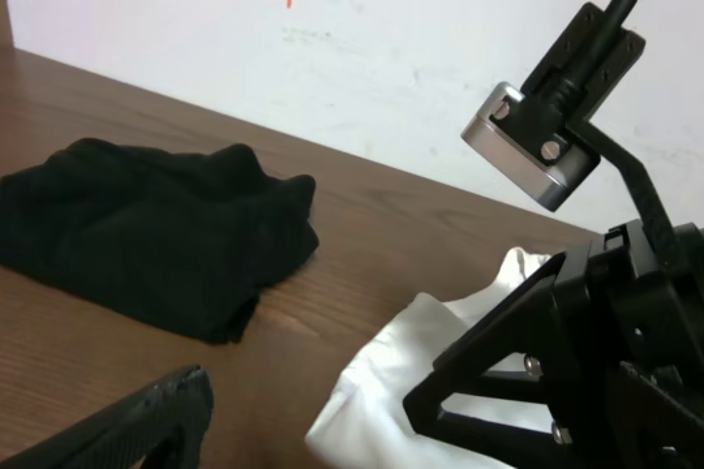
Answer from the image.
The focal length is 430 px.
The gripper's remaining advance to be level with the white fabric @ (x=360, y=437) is 0.105 m.
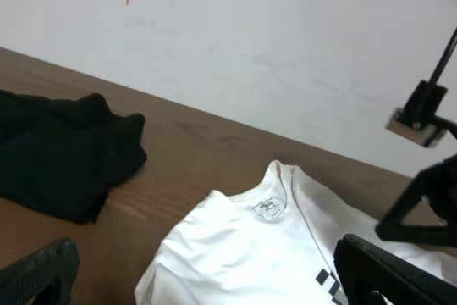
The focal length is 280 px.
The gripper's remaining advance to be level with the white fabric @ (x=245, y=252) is 0.160 m.
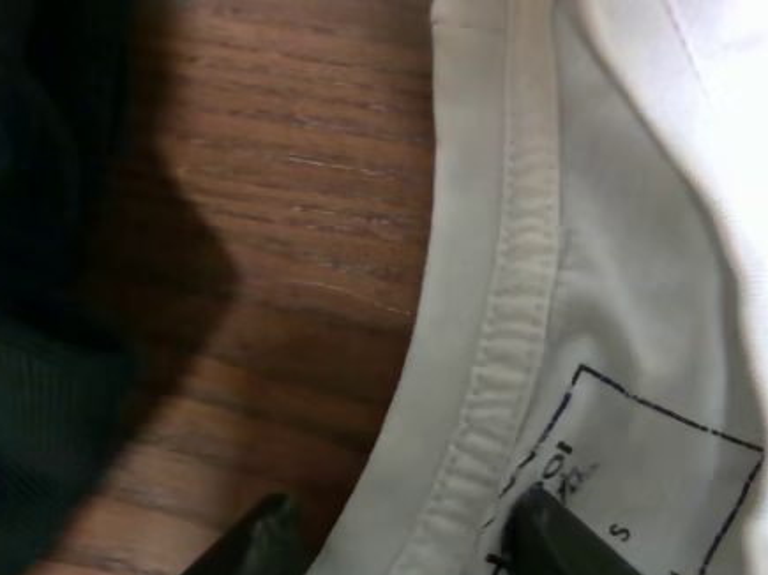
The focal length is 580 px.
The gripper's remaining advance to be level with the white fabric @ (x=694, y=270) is 0.021 m.
